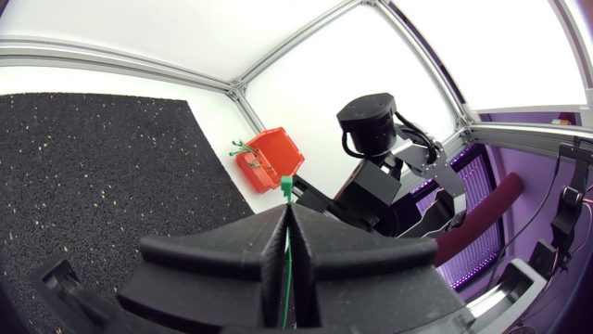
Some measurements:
> How far off is the point at 421,192 from whoever took this picture, in mm? Leave out the unit.
2216
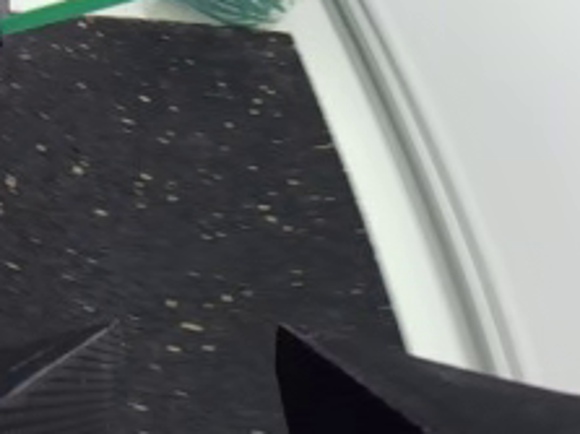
> How far off is the point at 209,84 from whoever took this picture, in mm? Leave out the unit.
503
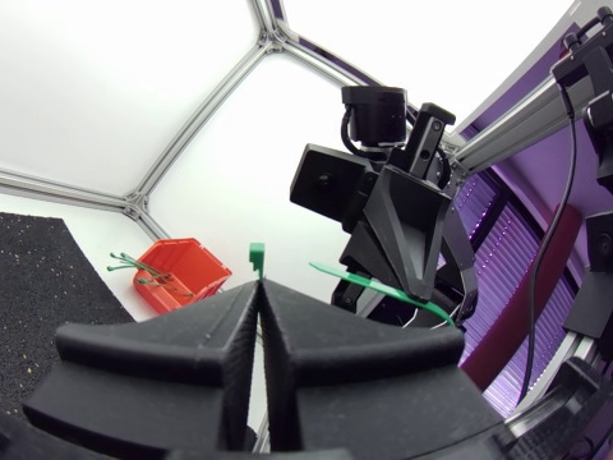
> How far off is the point at 113,258 from whoever took this picture, in mm? Leave out the unit.
548
